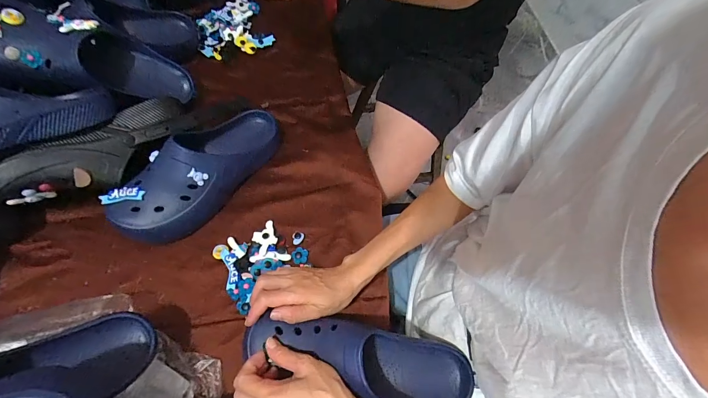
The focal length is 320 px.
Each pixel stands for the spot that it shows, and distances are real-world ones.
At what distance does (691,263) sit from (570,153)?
114 mm

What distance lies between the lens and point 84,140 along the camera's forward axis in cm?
48.2

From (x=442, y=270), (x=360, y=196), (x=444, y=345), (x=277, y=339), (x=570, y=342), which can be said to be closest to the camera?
(x=570, y=342)

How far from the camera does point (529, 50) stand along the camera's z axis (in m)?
1.66

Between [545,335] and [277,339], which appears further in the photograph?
[277,339]

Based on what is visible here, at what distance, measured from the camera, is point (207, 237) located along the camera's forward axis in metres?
0.52

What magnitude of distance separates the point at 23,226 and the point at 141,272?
190 millimetres

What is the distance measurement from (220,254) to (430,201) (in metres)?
0.33

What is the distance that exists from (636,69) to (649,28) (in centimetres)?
2.5

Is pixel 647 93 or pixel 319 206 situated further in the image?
pixel 319 206

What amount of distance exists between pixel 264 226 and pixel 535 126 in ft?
1.30

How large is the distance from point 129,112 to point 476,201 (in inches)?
21.65

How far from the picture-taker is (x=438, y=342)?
43.3 centimetres

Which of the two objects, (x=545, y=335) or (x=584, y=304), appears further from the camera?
(x=545, y=335)

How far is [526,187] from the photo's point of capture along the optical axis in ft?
0.96

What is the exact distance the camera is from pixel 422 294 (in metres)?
0.53

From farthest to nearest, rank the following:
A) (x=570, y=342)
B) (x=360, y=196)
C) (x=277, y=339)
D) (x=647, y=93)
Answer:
1. (x=360, y=196)
2. (x=277, y=339)
3. (x=570, y=342)
4. (x=647, y=93)

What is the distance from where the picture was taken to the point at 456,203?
17.79 inches

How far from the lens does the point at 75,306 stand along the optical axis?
0.42 metres

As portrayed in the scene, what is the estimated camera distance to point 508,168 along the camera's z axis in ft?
1.10

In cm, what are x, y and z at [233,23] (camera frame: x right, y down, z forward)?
(-27.4, -39.9, 73.2)

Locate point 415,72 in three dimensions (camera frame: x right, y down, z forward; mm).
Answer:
(143, -296, 757)

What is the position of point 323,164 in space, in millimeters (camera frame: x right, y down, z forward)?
(-53, -60, 567)
